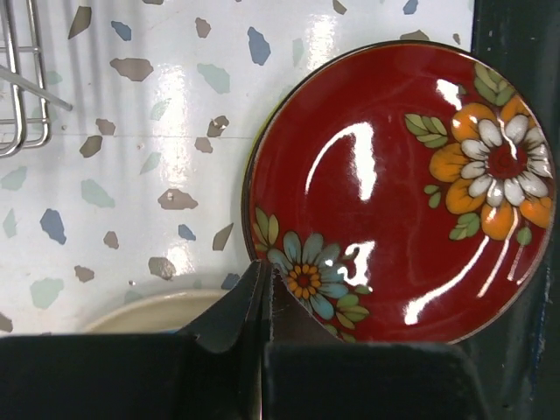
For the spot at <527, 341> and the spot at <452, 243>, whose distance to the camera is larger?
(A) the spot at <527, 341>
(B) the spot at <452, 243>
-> A
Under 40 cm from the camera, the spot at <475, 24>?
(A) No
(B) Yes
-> B
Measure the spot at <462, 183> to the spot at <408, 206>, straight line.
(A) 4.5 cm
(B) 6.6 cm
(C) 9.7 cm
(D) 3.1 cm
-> D
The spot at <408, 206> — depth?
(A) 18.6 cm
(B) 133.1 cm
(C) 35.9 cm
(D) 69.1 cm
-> A
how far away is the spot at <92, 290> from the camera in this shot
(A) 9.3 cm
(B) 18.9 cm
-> B
